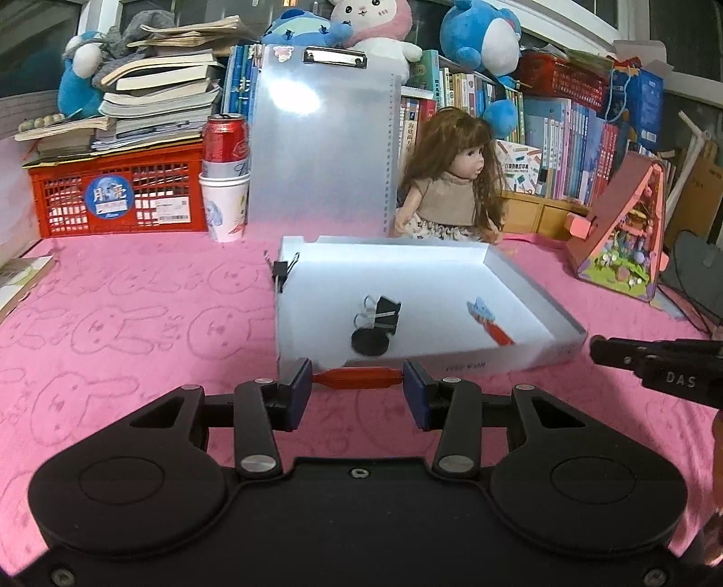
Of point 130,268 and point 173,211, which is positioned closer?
point 130,268

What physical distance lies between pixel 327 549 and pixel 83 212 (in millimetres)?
636

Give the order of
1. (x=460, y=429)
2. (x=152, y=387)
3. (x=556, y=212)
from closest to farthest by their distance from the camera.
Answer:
(x=460, y=429) → (x=152, y=387) → (x=556, y=212)

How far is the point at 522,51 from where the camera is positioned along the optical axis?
56.6 centimetres

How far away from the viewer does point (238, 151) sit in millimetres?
401

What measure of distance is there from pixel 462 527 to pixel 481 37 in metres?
0.68

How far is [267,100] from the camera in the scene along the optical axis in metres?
0.43

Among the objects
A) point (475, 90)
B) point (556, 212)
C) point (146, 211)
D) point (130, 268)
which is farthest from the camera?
point (556, 212)

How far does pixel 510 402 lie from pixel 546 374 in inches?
9.42

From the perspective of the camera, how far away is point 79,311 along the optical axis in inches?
10.71

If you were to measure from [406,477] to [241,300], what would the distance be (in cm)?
30.8

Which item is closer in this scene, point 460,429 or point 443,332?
point 460,429

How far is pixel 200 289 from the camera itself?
344 millimetres

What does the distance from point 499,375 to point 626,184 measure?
433mm

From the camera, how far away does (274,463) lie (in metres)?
0.06

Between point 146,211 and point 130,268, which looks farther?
point 146,211

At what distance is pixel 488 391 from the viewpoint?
0.837ft

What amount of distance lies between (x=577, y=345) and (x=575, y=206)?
1.565 ft

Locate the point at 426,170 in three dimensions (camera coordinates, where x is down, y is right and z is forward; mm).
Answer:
(-171, 100, 477)

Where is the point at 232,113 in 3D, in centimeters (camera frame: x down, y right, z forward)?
(-25.9, -19.3, 43.8)

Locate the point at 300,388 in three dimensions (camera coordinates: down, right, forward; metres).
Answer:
(0.035, -0.020, 0.109)

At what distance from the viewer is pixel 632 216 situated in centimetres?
41.8

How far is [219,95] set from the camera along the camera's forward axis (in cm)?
41.4
